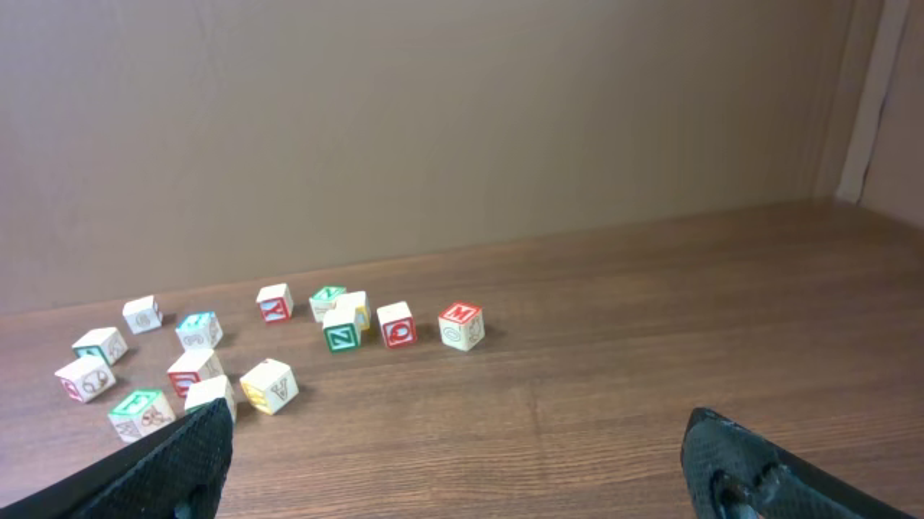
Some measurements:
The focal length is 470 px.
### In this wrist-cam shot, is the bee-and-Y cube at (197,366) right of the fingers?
nope

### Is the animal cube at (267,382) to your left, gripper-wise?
yep

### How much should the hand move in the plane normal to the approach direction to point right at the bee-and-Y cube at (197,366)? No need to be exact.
Shift 23 cm left and 19 cm down.

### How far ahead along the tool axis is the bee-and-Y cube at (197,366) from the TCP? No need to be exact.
About 26 cm.

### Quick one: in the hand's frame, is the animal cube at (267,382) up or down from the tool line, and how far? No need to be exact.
It's 18 cm down.

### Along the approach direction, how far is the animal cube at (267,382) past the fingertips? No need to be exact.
About 23 cm, forward only.

